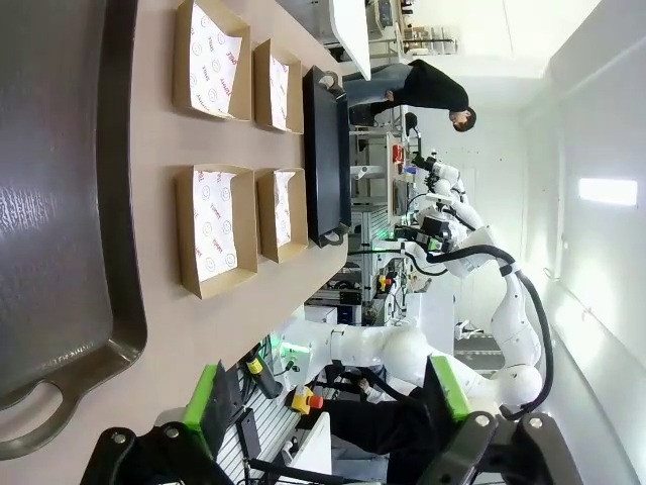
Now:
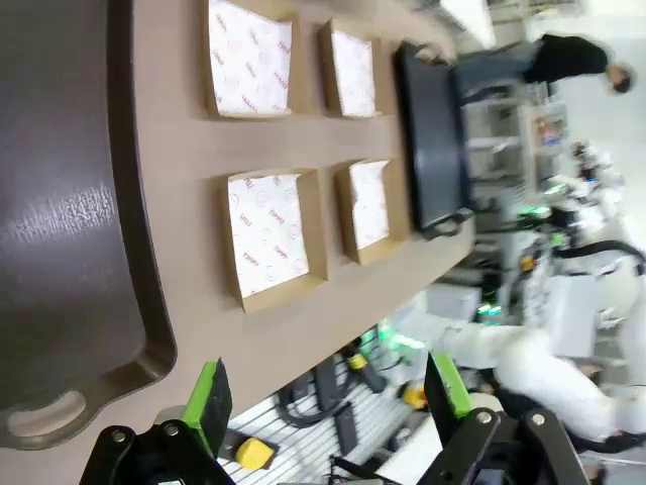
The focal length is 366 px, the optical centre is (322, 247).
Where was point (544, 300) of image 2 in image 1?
[401, 316]
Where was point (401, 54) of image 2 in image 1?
[308, 79]
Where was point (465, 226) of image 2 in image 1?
[345, 238]
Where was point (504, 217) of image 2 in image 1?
[363, 239]
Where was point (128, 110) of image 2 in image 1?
[124, 84]
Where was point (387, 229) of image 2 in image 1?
[289, 235]
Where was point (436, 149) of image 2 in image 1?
[327, 167]
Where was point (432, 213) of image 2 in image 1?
[324, 224]
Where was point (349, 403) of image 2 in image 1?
[250, 409]
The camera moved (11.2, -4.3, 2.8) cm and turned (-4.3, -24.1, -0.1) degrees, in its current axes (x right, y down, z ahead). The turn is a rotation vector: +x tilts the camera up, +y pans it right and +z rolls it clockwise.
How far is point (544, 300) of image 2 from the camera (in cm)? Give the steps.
In image 1: (401, 316)
Lens distortion: too large to triangulate
Depth by eye ≈ 222.5 cm
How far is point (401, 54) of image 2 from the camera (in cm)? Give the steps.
In image 1: (308, 79)
Lens distortion: too large to triangulate
Depth by eye ≈ 58.5 cm
